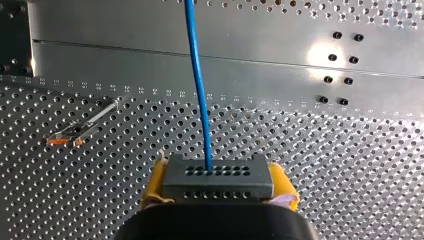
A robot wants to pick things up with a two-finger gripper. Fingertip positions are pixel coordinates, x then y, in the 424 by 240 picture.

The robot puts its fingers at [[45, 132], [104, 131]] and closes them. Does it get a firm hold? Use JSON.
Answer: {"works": true}

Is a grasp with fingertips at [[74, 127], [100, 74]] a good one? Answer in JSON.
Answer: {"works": false, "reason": "finger_hits_object"}

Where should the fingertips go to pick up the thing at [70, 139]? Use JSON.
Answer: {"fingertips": [[68, 110], [81, 155]]}

